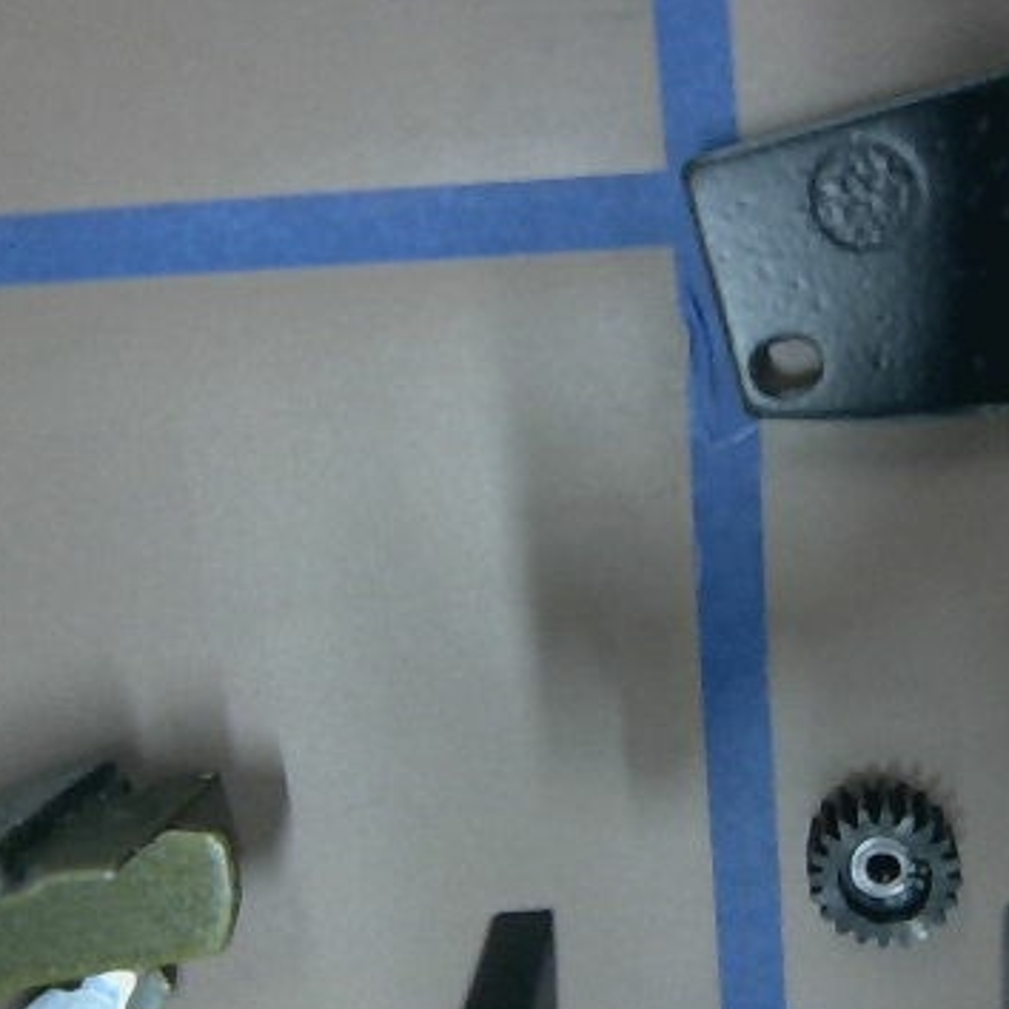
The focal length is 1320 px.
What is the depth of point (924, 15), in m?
0.170
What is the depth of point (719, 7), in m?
0.172
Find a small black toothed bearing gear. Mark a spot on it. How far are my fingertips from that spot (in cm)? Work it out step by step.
Where the fingertips would meet: at (777, 978), depth: about 16.0 cm
Small black toothed bearing gear: at (885, 870), depth: about 18.9 cm
Forward = object depth - fingertip depth = 18.9 - 16.0 = 2.9 cm
Right of the fingertips: about 1.8 cm
Down from the fingertips: about -0.5 cm
Total distance = sqrt(forward^2 + right^2 + down^2) = sqrt(2.9^2 + 1.8^2 + (-0.5)^2) = 3.4 cm
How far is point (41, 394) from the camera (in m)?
0.193
